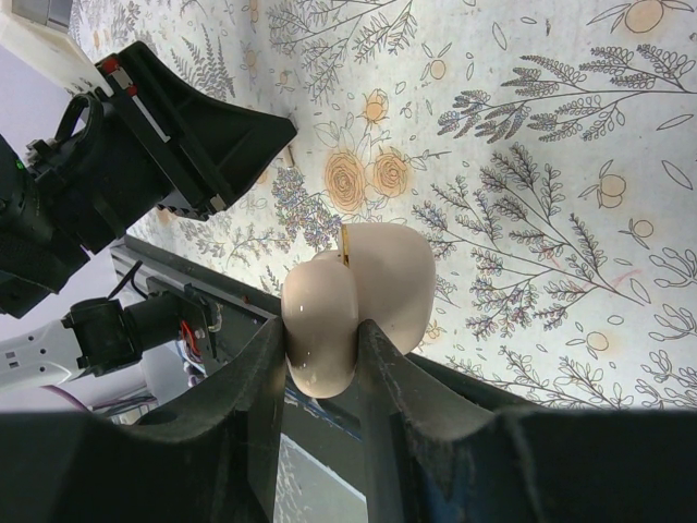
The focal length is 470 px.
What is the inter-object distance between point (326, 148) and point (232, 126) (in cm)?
6.3

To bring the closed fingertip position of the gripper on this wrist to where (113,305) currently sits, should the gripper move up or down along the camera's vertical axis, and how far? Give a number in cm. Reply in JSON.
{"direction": "down", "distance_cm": 3.3}

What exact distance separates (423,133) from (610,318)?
0.127 metres

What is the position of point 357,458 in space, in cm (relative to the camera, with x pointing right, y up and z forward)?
(0.7, -16.2, 38.6)

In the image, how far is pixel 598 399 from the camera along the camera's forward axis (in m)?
0.221

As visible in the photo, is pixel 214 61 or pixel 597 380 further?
pixel 214 61

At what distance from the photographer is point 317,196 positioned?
336 mm

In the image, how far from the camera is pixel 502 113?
218mm

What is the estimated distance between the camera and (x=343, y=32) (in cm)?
27.5

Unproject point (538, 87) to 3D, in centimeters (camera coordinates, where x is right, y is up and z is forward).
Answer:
(8.0, 7.3, 20.3)

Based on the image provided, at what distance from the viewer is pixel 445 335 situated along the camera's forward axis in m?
0.280

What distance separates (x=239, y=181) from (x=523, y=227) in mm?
170

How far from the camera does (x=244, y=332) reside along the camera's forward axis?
1.609ft

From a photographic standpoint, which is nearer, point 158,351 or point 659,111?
point 659,111

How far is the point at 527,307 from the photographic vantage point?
23.5cm

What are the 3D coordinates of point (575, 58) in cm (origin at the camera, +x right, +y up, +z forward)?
(8.9, 8.0, 18.9)

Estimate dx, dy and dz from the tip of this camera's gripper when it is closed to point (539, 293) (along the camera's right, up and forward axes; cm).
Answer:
(9.9, 0.5, 7.9)

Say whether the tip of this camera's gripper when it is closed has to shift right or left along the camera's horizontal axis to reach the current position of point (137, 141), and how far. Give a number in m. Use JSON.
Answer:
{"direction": "left", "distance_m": 0.103}

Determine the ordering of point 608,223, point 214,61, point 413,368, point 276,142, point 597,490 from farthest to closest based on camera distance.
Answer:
point 214,61 → point 276,142 → point 608,223 → point 413,368 → point 597,490

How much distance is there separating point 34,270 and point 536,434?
0.768 feet

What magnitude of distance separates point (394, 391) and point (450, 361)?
210mm

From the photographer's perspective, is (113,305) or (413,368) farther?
(113,305)

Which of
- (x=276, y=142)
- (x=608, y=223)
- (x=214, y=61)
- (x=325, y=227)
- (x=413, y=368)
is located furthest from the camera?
(x=214, y=61)

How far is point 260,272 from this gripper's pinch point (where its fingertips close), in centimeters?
28.9

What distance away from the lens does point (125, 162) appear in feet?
0.801

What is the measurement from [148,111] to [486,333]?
0.712 feet

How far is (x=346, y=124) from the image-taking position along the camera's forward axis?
29.4 cm
